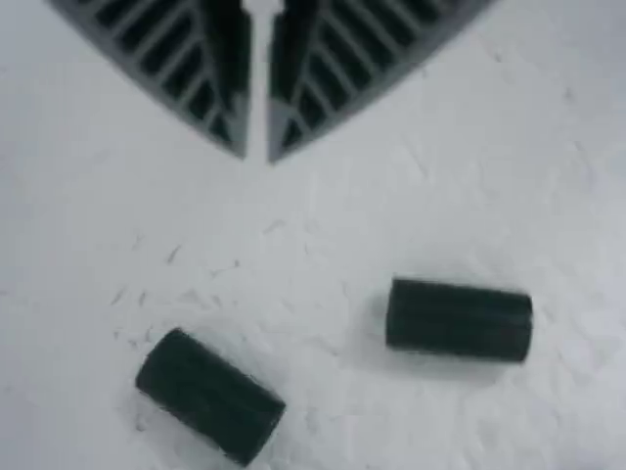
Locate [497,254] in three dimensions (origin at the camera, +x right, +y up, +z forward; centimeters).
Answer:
(9.5, -1.0, 24.0)

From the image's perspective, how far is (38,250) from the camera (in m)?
0.231

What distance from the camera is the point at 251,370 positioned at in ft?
0.784

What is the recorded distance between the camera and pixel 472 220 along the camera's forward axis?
0.239m

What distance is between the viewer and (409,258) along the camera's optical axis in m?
0.240

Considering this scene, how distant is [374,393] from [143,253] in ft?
0.478

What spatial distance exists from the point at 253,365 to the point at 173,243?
0.078 metres

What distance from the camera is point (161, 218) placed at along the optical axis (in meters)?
0.231

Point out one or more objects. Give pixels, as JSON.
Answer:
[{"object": "sleeve", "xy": [459, 317]}]

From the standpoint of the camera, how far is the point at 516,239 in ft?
0.788

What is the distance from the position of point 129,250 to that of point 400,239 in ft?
0.472

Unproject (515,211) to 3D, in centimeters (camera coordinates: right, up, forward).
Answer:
(10.5, 1.3, 23.9)

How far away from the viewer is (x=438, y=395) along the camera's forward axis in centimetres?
24.5

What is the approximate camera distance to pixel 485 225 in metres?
0.239
